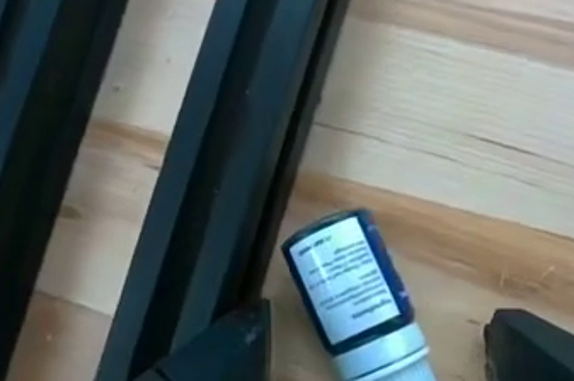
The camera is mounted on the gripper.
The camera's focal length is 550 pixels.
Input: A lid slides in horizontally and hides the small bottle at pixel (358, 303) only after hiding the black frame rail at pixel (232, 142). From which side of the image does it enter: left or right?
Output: left
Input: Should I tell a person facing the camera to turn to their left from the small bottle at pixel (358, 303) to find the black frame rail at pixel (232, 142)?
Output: no
